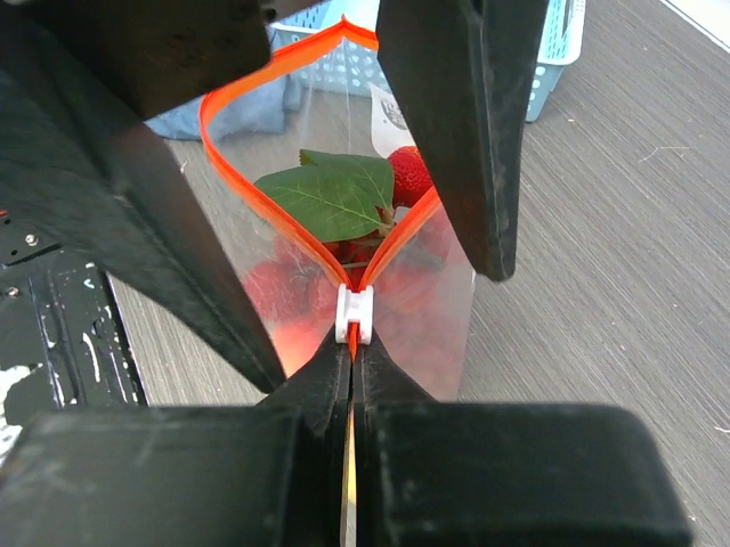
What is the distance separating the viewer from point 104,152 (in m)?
0.067

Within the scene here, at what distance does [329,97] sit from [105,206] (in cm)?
47.2

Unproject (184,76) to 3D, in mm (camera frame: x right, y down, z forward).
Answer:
(-39, -46, 100)

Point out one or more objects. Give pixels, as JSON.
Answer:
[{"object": "clear zip-top bag", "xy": [444, 301]}, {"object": "small white sticker", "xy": [390, 111]}]

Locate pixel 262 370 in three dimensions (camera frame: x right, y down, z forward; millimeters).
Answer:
(-22, 21, 103)

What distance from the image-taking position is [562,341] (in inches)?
14.74

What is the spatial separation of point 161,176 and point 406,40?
6.2cm

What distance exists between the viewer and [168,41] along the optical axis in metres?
0.087

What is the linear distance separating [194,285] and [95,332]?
381 mm

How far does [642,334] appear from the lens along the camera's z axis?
1.223 feet

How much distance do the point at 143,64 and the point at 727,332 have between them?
458 millimetres

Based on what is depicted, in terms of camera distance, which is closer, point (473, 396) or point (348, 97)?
point (473, 396)

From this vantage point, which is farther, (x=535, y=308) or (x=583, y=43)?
(x=583, y=43)

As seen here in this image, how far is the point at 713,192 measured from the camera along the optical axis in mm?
426

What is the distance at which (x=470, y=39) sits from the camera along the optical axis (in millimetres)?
78

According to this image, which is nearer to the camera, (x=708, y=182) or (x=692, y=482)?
(x=692, y=482)

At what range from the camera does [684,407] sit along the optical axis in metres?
0.348

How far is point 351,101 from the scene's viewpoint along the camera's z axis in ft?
1.630
